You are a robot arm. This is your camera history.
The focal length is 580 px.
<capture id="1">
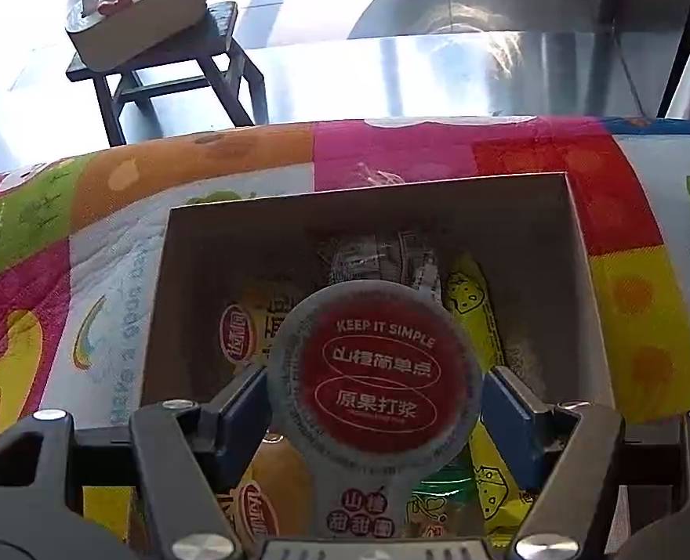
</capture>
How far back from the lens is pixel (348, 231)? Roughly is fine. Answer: About 26 cm.
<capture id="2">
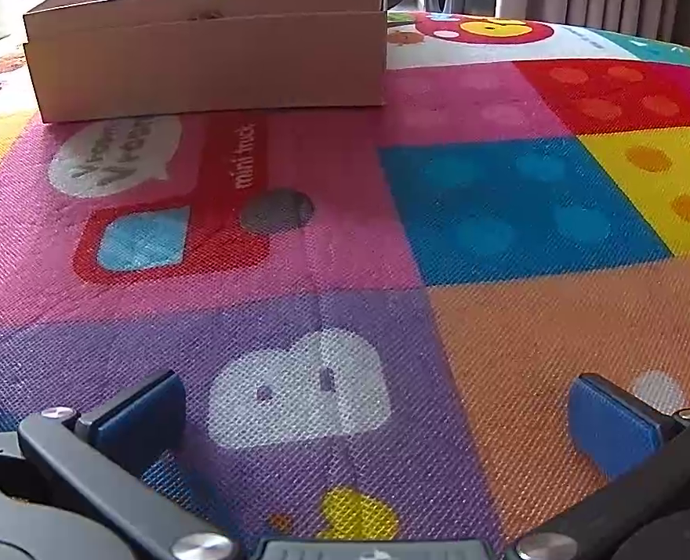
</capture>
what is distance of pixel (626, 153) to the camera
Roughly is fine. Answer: The camera is 24 cm from pixel (626, 153).
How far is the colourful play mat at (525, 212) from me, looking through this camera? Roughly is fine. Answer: Maybe 21 cm.
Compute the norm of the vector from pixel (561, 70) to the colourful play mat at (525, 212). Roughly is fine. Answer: 16 cm or so.
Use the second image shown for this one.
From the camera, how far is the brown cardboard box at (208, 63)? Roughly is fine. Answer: Its depth is about 27 cm.
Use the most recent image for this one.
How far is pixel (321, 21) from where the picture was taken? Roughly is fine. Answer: Roughly 25 cm.
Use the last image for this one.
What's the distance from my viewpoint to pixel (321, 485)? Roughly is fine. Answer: That's 14 cm.
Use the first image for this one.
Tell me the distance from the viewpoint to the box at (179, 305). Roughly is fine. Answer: Maybe 26 cm.
